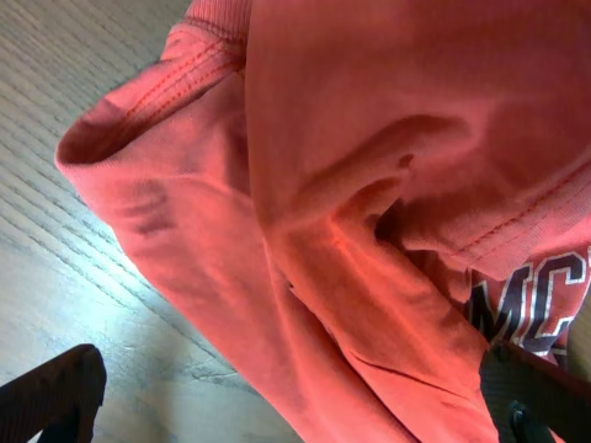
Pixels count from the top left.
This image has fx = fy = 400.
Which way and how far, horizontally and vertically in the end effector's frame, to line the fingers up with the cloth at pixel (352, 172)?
It's 2.1 centimetres to the right and 2.7 centimetres up.
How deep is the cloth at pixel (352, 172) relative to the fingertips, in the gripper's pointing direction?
About 5.9 centimetres along the axis.
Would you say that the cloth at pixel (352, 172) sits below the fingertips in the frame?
No.
